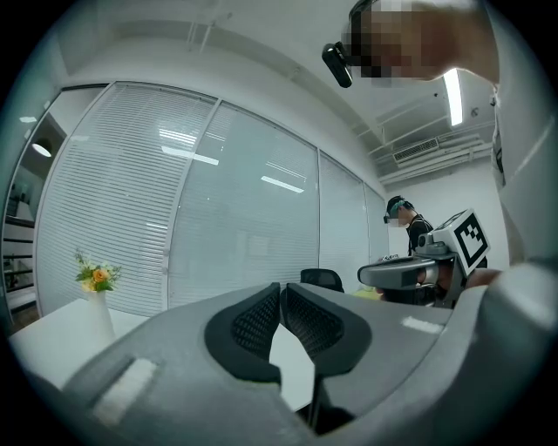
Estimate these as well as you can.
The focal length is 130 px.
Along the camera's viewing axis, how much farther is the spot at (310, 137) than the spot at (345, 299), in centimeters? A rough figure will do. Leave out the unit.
123
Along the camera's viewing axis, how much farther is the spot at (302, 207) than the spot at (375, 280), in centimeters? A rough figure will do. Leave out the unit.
93
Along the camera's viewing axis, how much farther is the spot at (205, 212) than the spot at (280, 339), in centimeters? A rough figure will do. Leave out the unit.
17
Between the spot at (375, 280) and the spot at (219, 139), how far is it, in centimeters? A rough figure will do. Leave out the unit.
107
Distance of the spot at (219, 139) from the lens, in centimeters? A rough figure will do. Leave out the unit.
79
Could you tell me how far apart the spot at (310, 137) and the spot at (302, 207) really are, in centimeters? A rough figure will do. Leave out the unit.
87
